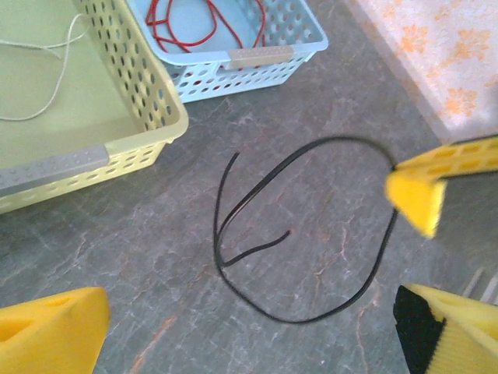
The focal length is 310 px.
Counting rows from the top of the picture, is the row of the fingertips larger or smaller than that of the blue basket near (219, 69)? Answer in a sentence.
The row number is larger for the fingertips.
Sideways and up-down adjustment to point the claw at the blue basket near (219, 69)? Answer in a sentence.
Aligning the claw with the blue basket in the end effector's frame takes 3.0 cm left and 4.7 cm up.
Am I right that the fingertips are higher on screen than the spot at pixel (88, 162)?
No.
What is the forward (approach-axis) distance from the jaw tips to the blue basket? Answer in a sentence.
The remaining forward travel before the fingers are even with the blue basket is 23.7 cm.
